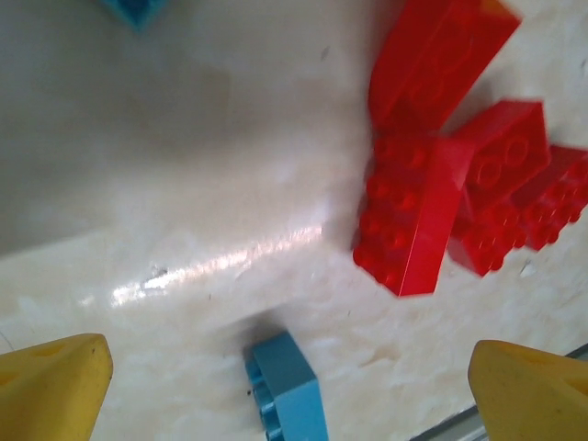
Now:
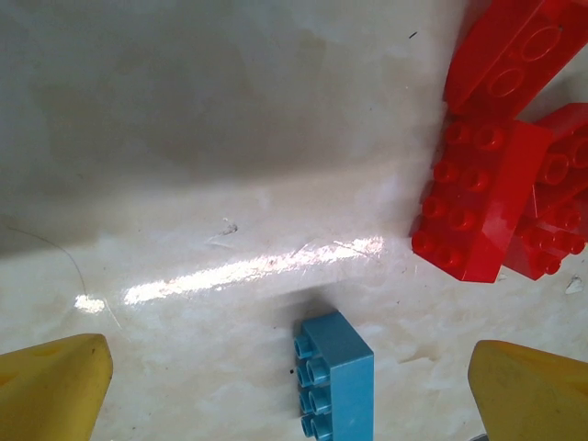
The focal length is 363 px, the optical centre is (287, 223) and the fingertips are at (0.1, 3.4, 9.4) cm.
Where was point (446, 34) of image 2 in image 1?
[361, 44]
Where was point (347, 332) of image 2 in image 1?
[293, 356]
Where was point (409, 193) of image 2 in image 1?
[344, 209]
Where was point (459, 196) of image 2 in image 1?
[391, 213]
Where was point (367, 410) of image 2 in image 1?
[320, 427]
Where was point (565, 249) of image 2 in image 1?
[507, 245]
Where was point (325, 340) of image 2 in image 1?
[271, 368]
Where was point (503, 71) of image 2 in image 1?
[422, 81]
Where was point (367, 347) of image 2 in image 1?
[310, 372]
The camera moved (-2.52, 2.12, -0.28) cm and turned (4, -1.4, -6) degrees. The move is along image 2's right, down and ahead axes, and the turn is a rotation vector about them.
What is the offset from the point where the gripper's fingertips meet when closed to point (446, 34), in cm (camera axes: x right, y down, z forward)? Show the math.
In image 1: (361, 44)
Lens distortion: small
Without the rotation = (361, 44) rotated by (-4, 1.4, 6) degrees = (384, 82)
Disparity in x = 384 - 446 = -62 px
Pixels from centre = 384 - 287 = 97 px
Depth = (focal length * move right - pixels from centre * move ahead) / disparity = (363 * (-2.52) - 97 * (-0.28)) / (-62) = (-914.76 - (-27.16)) / (-62) = -887.6 / (-62) = 14.3 cm
Right of the camera ≈ 6.4 cm
Down from the camera ≈ -7.6 cm
Offset = (right, down, depth) - fingertips = (6.4, -7.6, 14.3) - (0.1, 3.4, 9.4) = (6.3, -11.0, 4.9) cm
If I closed now, would that point be between the fingertips? no
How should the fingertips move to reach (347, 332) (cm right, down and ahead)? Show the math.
In image 1: (293, 356)
Lens distortion: small
Without the rotation = (293, 356) rotated by (-4, 1.4, 6) degrees = (286, 386)
Disparity in x = 286 - 347 = -61 px
Pixels from centre = 286 - 287 = -1 px
Depth = (focal length * move right - pixels from centre * move ahead) / disparity = (363 * (-2.52) - (-1) * (-0.28)) / (-61) = (-914.76 - 0.28) / (-61) = -915.04 / (-61) = 15.0 cm
Right of the camera = (x - centre x) * depth / focal length = (347 - 287) * 15.0 / 363 = 2.5 cm
Down from the camera = (y - centre y) * depth / focal length = (332 - 223) * 15.0 / 363 = 4.5 cm
Offset = (right, down, depth) - fingertips = (2.5, 4.5, 15.0) - (0.1, 3.4, 9.4) = (2.4, 1.1, 5.6) cm
If I closed now, would that point be between the fingertips? no
